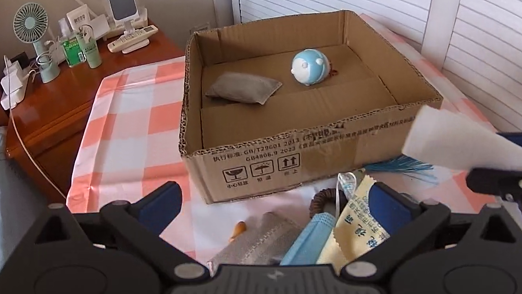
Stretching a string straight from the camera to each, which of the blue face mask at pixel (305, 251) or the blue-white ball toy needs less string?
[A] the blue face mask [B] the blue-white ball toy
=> A
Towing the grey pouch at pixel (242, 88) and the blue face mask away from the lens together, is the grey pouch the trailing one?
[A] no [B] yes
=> A
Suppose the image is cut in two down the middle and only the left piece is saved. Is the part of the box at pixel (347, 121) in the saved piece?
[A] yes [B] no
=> B
